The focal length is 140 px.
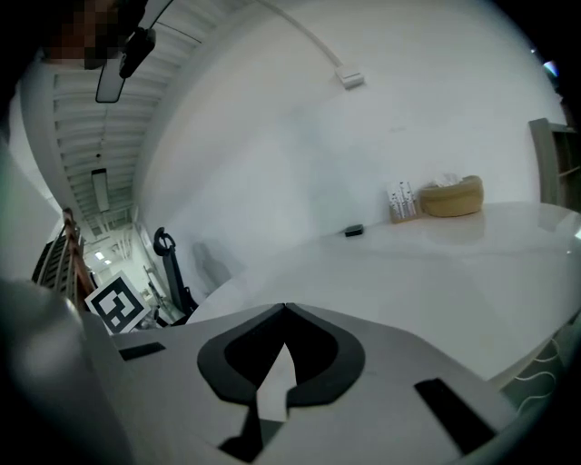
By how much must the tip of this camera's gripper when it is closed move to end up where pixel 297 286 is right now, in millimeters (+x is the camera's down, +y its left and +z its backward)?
(77, -28, -223)

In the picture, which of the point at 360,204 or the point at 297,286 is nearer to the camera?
the point at 297,286

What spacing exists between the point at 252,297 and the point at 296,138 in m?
0.596

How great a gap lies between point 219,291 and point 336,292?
16.56 inches

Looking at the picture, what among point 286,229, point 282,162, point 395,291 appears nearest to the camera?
point 395,291

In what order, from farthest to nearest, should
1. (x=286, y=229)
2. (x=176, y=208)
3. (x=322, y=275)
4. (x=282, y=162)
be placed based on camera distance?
(x=176, y=208), (x=286, y=229), (x=282, y=162), (x=322, y=275)

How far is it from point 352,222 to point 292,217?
0.843ft

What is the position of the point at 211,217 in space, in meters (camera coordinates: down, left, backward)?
(-0.113, 0.510, -0.840)

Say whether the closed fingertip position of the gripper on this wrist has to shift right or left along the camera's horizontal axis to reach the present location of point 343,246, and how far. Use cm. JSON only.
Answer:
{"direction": "right", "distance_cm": 18.4}

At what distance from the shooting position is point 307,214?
58.3 cm

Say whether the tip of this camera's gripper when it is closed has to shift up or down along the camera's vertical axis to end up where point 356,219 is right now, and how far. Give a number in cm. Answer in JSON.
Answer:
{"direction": "up", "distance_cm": 11.3}

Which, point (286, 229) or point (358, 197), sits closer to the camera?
point (358, 197)

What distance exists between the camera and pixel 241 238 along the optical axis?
30.84 inches

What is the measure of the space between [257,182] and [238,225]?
28.1 centimetres

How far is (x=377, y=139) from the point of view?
382 millimetres

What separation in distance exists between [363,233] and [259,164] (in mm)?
535

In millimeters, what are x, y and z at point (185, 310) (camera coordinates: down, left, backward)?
(463, 630, -660)

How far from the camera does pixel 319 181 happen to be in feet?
1.702

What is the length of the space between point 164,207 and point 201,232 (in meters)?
0.697

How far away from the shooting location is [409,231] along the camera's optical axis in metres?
0.324

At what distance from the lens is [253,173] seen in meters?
0.621

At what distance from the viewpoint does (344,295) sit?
0.238 metres

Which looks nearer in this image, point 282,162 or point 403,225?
point 403,225

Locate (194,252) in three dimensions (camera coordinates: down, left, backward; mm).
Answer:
(167, 848, -1093)

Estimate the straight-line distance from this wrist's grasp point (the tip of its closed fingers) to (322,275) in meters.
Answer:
0.244

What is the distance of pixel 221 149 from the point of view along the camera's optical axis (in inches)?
25.46

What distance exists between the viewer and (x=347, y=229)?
19.91 inches
